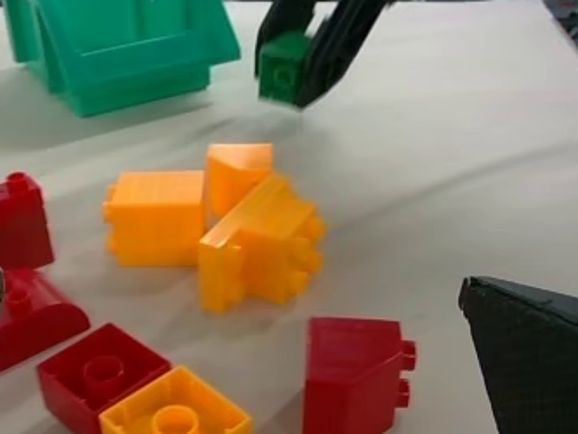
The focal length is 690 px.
Is distance camera to the spot at pixel (x=21, y=414) smaller than 89 mm? Reply YES or NO.
NO
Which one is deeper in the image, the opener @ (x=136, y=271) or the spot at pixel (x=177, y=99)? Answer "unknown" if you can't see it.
unknown
The spot at pixel (x=84, y=328) is it farther from camera than the bin @ (x=115, y=28)? Reply YES or NO. Answer "unknown" if you can't see it.
NO
How far off is the spot at pixel (x=212, y=125) from whoever took this picture? Answer in millimeters. A rough figure will do.
426
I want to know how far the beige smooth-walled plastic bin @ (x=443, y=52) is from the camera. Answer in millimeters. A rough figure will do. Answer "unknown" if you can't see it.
unknown
